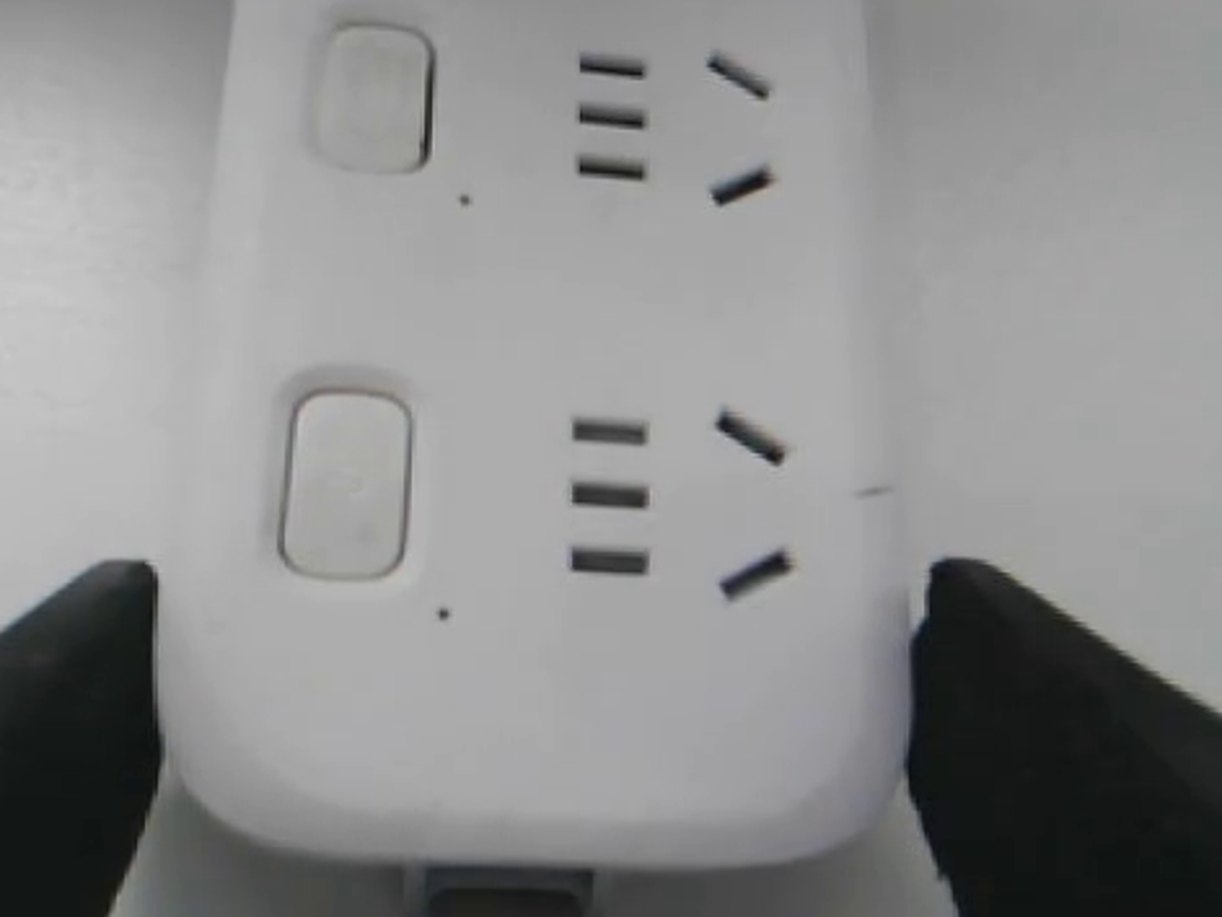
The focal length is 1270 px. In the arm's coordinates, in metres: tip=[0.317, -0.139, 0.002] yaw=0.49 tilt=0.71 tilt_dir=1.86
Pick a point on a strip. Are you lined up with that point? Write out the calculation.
Strip: at (539, 685)
Spot straight below the gripper: (552, 704)
Offset right in the picture ≈ -0.003 m
Offset up in the picture ≈ 0.001 m
Picture right, in the arm's axes = (cos(yaw), sin(yaw)) = (cos(0.49), sin(0.49)) = (0.882, 0.471)
Picture up, in the arm's axes = (-sin(yaw), cos(yaw)) = (-0.471, 0.882)
Move = offset right × picture right + offset up × picture up = -0.003 × (0.882, 0.471) + 0.001 × (-0.471, 0.882) = (-0.003, -0.001) m
Goal = tip + move = (0.317, -0.139) + (-0.003, -0.001) = (0.314, -0.140) m
Distance to move = √((-0.003)² + (-0.001)²) = 0.003 m
Lined up (within 0.02 m)? 0.003 < 0.02, so yes
